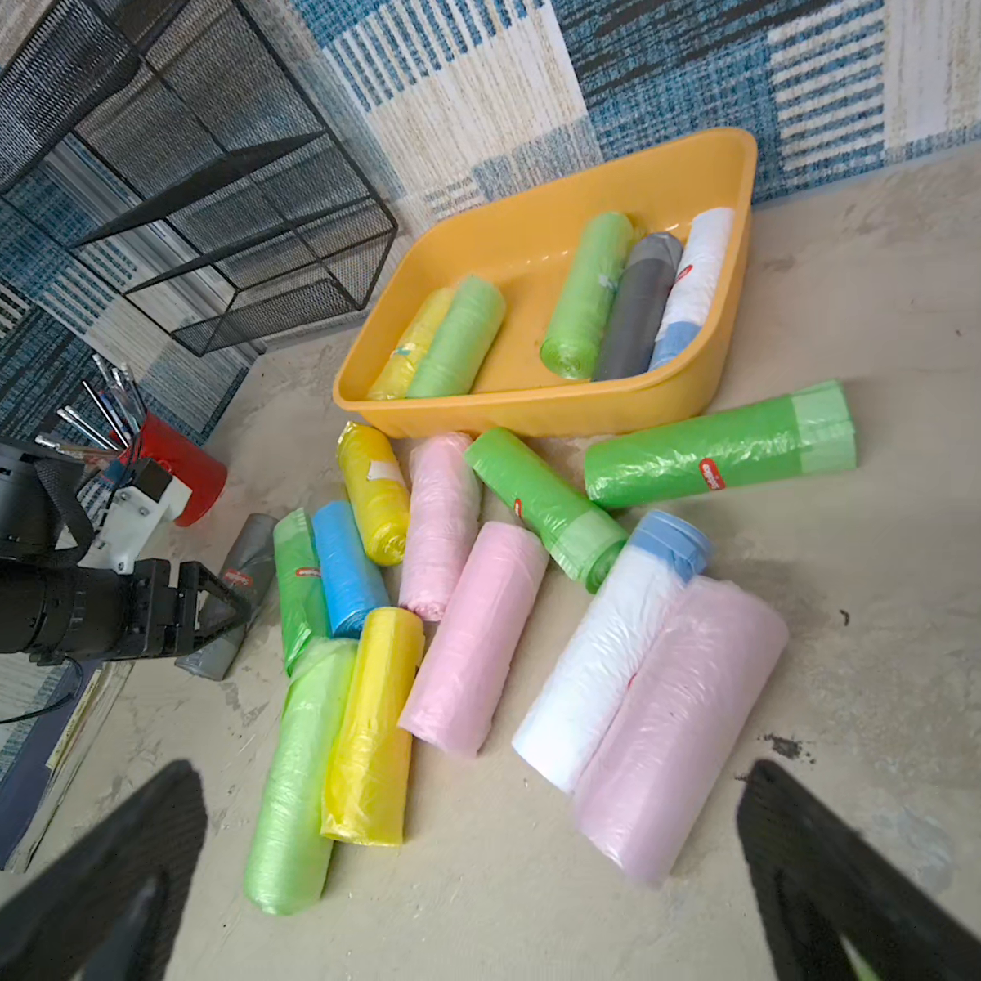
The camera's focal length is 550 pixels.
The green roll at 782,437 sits 31 cm from the camera.
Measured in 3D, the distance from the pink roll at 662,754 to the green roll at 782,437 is 17 cm.
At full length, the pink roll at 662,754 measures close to 13 cm.
